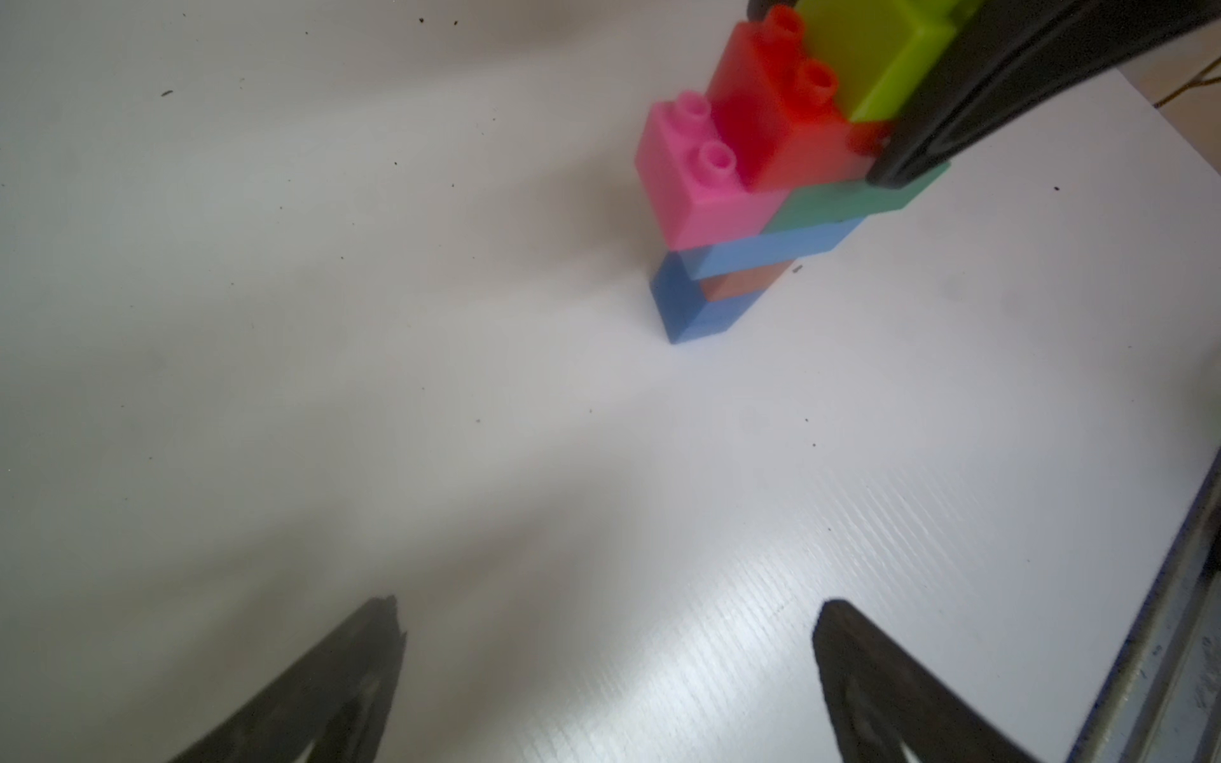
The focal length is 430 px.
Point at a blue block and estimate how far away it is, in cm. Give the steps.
Pixel: (773, 247)
Edges: (685, 266), (849, 233)
Apparent size = sqrt((849 - 685)^2 + (266 - 233)^2) = 167 px
Real size: about 5.7 cm
Distance from the camera = focal length * real size / apparent size = 430 * 5.7 / 167 = 14.7 cm
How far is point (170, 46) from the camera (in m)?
0.188
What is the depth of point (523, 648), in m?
0.148
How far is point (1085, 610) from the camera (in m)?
0.203
